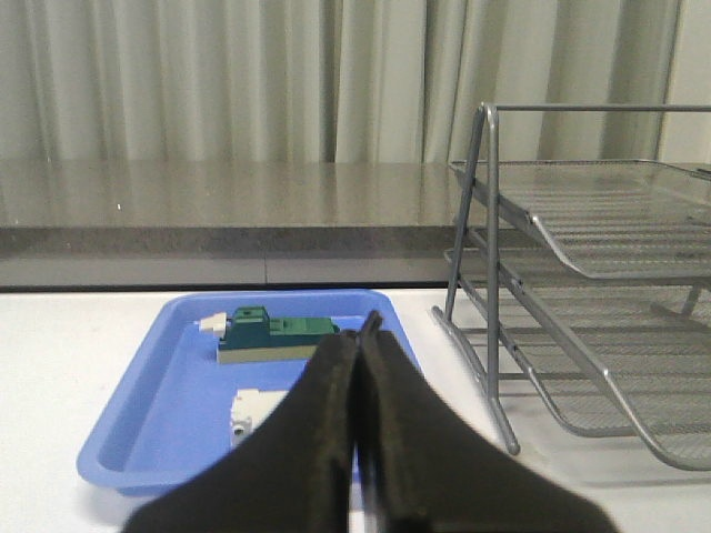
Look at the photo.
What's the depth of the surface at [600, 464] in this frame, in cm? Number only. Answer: 42.2
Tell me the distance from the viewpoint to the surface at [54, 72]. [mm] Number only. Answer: 1116
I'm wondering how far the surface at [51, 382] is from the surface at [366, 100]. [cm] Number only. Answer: 84.8
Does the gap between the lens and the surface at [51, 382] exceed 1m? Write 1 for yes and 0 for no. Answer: 0
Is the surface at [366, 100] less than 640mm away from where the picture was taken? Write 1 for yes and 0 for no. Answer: 0
